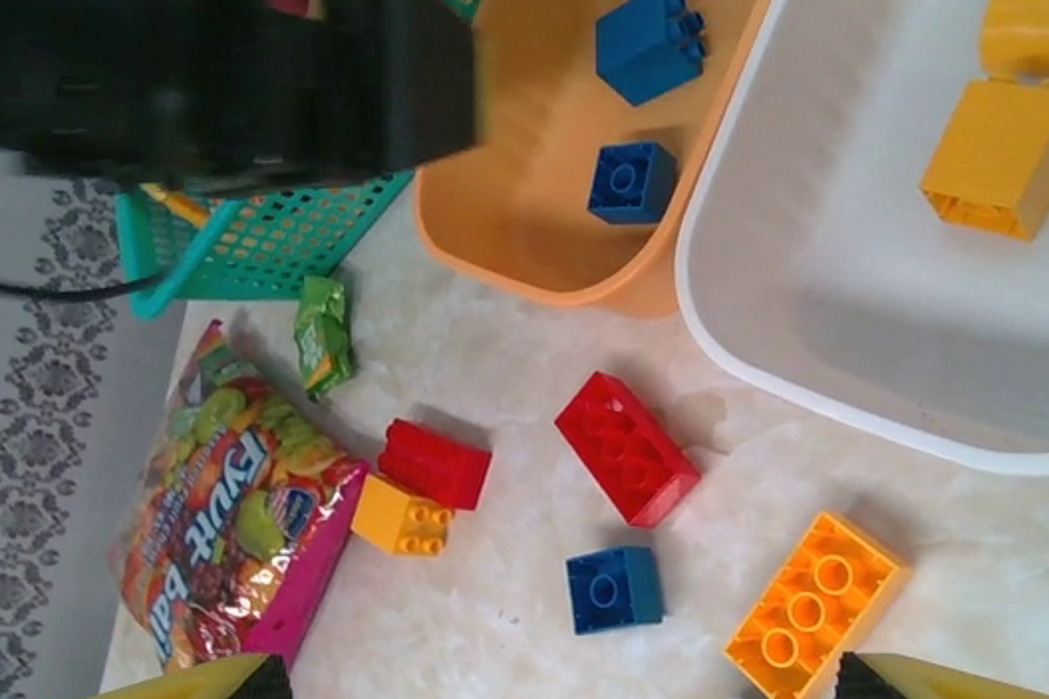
Prompt: Is a finger opening of 8 cm wide enough for the red lego at (628,453)? Return a boolean.
Response: true

Prompt: In the photo, does the red lego at (628,453) lie right or left of the orange-yellow lego at (835,586)?
Response: left

Prompt: Fingers open to 2 cm. Is the orange-yellow lego at (835,586) narrow enough for them? Return a boolean.
Response: false

